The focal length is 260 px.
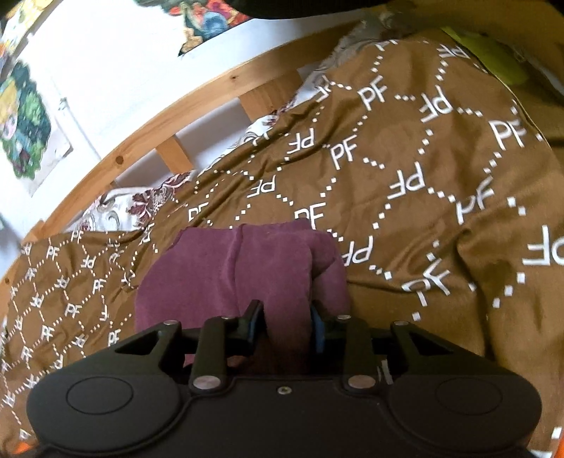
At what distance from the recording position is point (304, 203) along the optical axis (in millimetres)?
255

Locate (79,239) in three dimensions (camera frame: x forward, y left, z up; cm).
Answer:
(41.5, 41.9, 0.7)

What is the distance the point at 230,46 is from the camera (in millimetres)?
406

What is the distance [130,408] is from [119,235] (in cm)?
46.7

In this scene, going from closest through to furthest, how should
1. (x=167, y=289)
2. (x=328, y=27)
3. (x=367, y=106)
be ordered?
(x=167, y=289) → (x=367, y=106) → (x=328, y=27)

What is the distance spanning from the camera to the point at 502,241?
103 millimetres

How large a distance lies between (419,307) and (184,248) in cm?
19.7

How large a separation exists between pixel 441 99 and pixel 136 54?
22.02 inches

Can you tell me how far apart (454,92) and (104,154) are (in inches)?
26.19

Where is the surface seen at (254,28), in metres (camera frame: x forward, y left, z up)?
(0.388, 0.061, 0.419)

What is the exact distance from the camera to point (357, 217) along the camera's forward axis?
0.213 metres

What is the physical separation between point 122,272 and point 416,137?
425 millimetres

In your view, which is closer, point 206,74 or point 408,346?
point 408,346

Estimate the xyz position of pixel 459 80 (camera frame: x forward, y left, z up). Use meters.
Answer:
(0.154, -0.146, 0.136)

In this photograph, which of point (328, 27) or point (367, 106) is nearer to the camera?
point (367, 106)

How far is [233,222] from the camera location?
0.284m

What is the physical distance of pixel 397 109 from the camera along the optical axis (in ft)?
0.665

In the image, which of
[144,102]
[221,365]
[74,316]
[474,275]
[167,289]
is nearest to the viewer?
[221,365]

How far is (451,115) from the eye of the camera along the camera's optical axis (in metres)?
0.163

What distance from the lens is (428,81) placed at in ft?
0.573

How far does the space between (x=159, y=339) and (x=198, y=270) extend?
0.128 metres

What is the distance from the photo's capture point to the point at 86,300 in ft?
1.172

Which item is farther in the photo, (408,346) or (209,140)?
(209,140)
